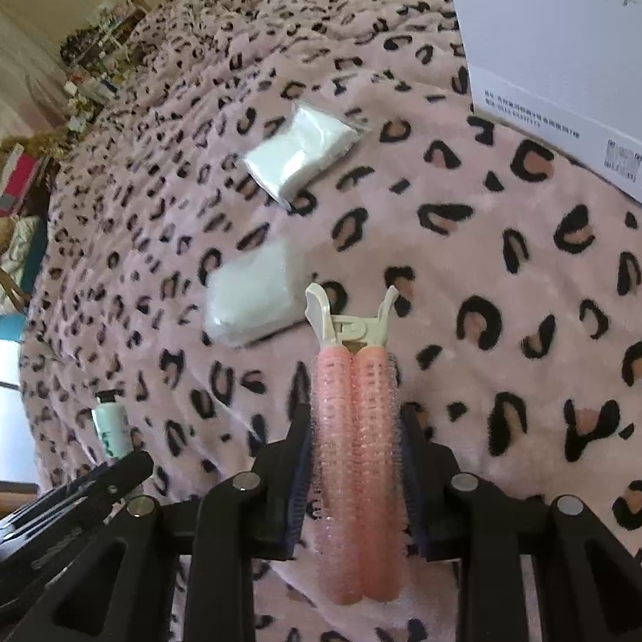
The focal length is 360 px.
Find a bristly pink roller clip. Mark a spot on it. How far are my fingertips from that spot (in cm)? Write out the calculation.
Where the fingertips would meet: at (356, 418), depth ≈ 12.9 cm
Bristly pink roller clip: at (355, 406), depth ≈ 10.7 cm
Ahead = object depth - fingertip depth = 10.7 - 12.9 = -2.2 cm
Right of the fingertips ≈ 0.0 cm
Down from the fingertips ≈ -1.0 cm
Total distance = √(ahead² + right² + down²) = √((-2.2)² + 0.0² + (-1.0)²) = 2.4 cm
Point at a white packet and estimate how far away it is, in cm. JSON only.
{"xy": [314, 139], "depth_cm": 28.2}
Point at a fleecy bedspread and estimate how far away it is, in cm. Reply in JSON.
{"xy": [614, 360], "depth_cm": 17.4}
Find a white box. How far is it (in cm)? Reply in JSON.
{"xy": [611, 95], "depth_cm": 13.2}
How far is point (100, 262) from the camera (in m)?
0.430
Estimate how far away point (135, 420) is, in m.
0.321
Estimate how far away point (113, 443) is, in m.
0.172
